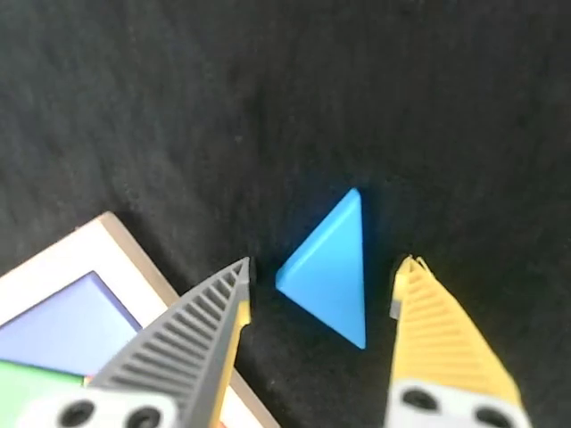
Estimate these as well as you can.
- Estimate depth: the blue triangle @ (335, 273). (in m)
- Roughly 0.110 m
- Tell me the distance from the viewpoint to the tray @ (121, 240). (in m)
- Roughly 0.110 m
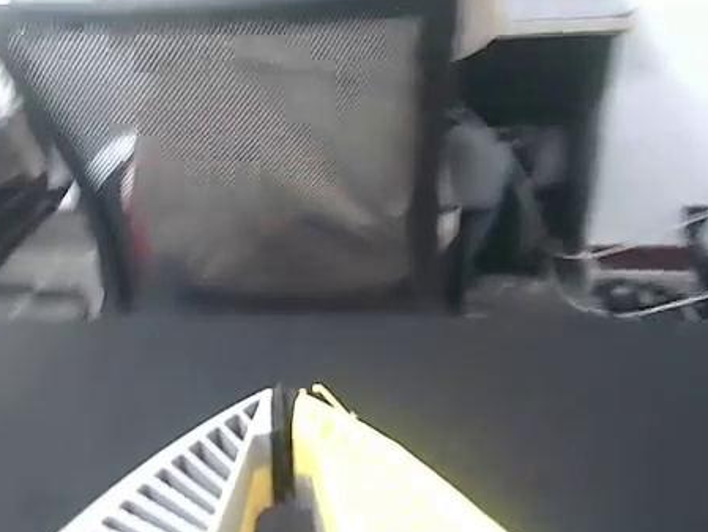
- Estimate depth: the spot at pixel (508, 373). (in m)
- Roughly 0.516 m
- Tell me the distance from the viewpoint to the spot at pixel (354, 343). (in m)
- Roughly 0.554 m
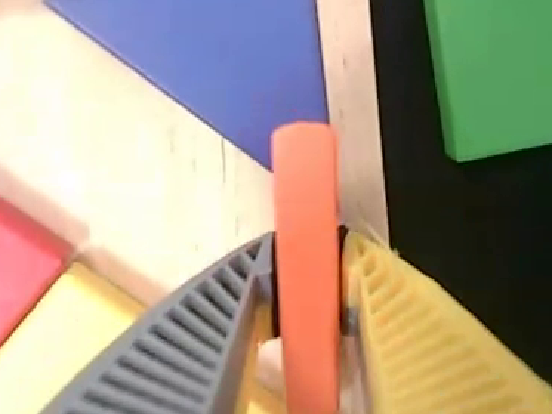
- Estimate depth: the spot at pixel (157, 277). (in m)
- Roughly 0.144 m
- Tell me the distance from the viewpoint to the spot at pixel (209, 411). (in m)
- Roughly 0.088 m
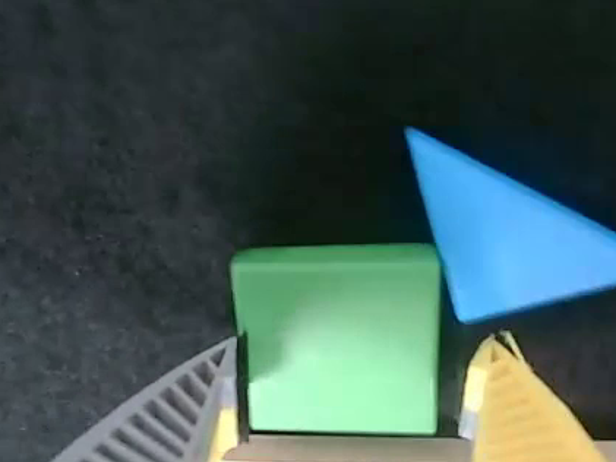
- Estimate depth: the blue triangle @ (515, 239). (in m)
- Roughly 0.109 m
- Tell me the distance from the viewpoint to the green square @ (338, 339). (in m)
- Roughly 0.114 m
